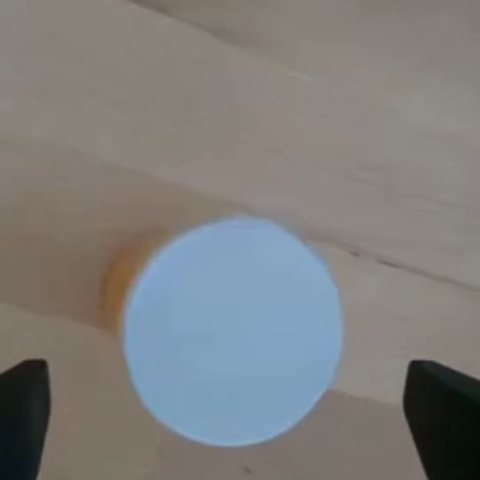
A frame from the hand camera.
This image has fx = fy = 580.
The white cap measures 1.7 inches across.
The depth of the white cap is 4.4 inches.
